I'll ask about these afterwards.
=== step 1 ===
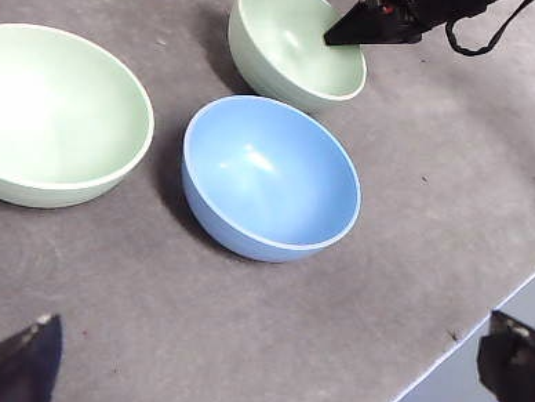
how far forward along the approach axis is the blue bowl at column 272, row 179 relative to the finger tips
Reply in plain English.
The gripper's remaining advance to be level with the blue bowl at column 272, row 179 is 36.1 cm.

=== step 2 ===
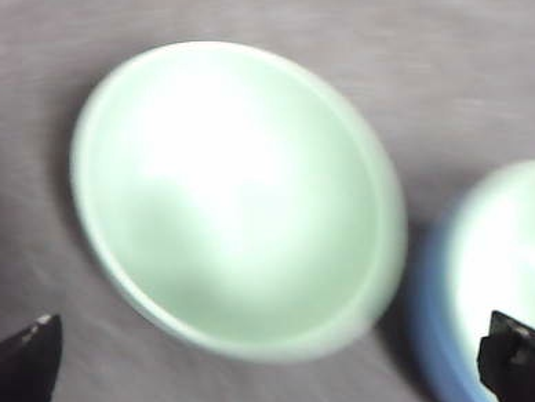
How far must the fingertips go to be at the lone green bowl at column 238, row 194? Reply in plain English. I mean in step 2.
From the end effector fingertips to the lone green bowl at column 238, row 194 it is 18.2 cm.

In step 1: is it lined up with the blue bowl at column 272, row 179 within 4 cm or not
no

